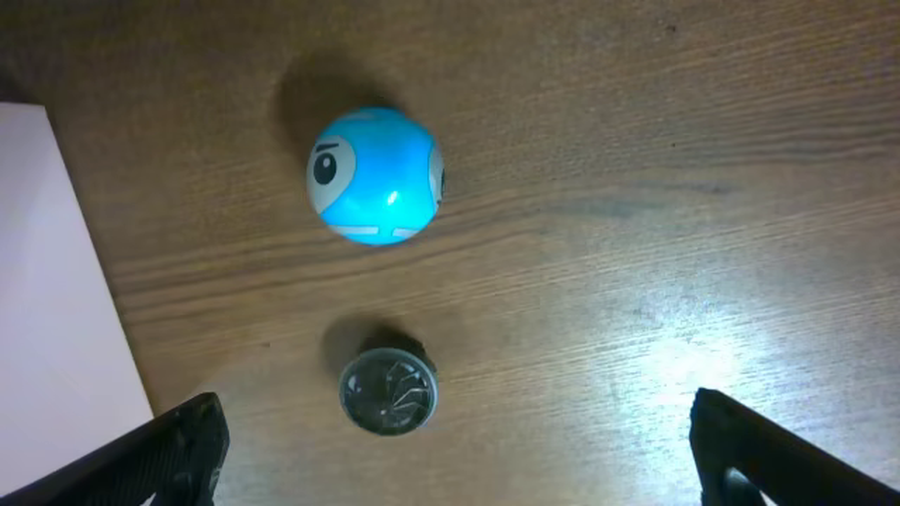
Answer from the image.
<question>Hey, how wide's the blue ball located at (376, 163)?</question>
<answer>about 5.6 cm</answer>
